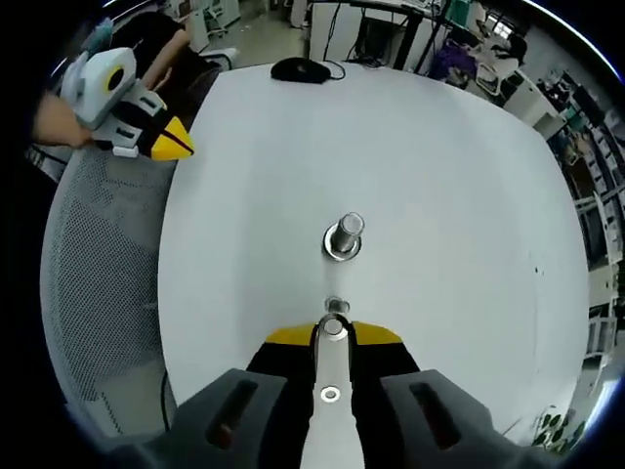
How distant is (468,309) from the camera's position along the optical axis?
0.640 feet

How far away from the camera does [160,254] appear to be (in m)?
0.192

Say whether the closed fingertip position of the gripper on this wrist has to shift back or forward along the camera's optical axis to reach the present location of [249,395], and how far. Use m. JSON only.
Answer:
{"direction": "back", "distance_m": 0.084}

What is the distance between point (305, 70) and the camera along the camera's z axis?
28.5cm

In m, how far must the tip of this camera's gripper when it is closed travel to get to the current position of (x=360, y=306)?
0.072

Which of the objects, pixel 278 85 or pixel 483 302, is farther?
pixel 278 85

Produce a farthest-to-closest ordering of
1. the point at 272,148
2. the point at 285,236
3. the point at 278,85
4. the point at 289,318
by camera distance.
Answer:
the point at 278,85 > the point at 272,148 > the point at 285,236 > the point at 289,318

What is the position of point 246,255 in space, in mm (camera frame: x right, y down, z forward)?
(-79, 23, 200)

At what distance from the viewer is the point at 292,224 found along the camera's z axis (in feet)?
0.702

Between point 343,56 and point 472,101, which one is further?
point 343,56

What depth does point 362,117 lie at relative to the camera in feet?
0.901

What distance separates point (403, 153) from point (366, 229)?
0.427 feet

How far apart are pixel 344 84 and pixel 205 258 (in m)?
0.359

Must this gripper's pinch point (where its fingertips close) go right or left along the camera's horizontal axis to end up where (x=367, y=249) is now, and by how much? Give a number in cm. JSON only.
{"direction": "right", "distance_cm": 3.4}

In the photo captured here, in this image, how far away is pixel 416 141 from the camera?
0.880 ft

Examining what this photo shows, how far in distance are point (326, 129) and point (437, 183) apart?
170 mm

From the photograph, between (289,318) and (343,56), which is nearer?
(289,318)

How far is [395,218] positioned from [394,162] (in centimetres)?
8.1

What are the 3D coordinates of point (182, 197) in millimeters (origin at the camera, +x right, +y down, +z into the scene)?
(-181, -45, 216)

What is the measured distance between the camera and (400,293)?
198 mm

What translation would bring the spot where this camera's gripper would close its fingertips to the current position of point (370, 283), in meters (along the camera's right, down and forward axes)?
(0.036, -0.005, 0.072)

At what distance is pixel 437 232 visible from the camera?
0.732ft

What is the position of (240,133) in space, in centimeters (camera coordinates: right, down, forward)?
(-11.8, -14.2, 25.2)

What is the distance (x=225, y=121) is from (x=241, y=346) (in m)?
0.308

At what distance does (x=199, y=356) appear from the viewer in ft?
0.531

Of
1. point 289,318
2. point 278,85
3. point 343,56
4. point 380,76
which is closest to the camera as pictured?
point 289,318

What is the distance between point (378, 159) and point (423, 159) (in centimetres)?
7.2
